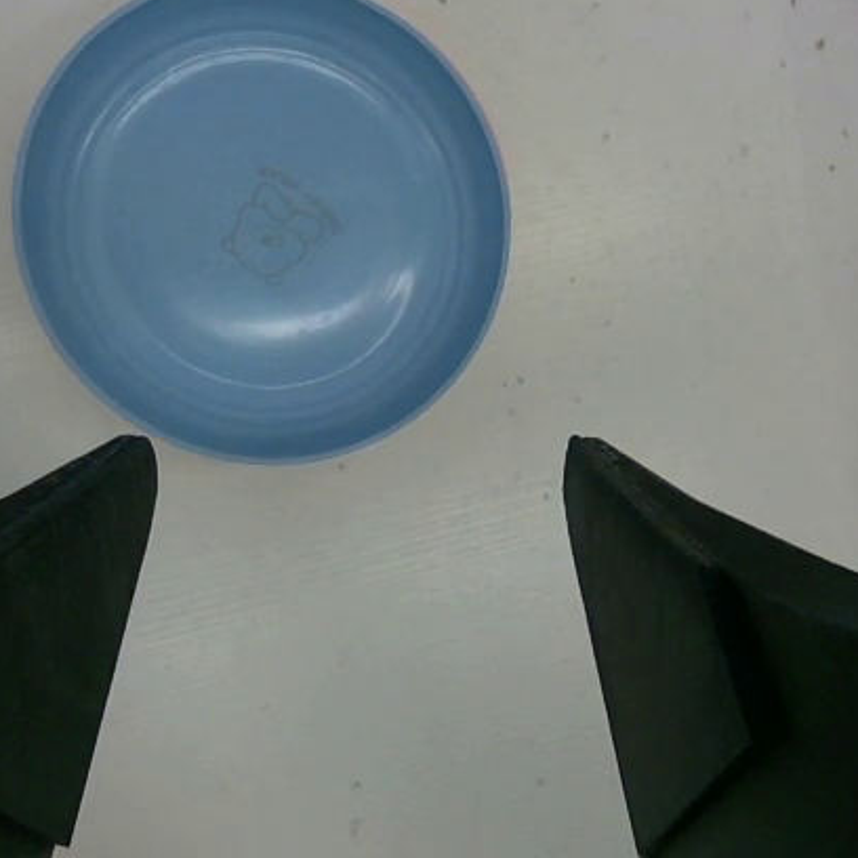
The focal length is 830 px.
Relative to the gripper, the blue plate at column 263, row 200 is on the left.
The along-axis distance from the fingertips to the blue plate works out to 190 millimetres.
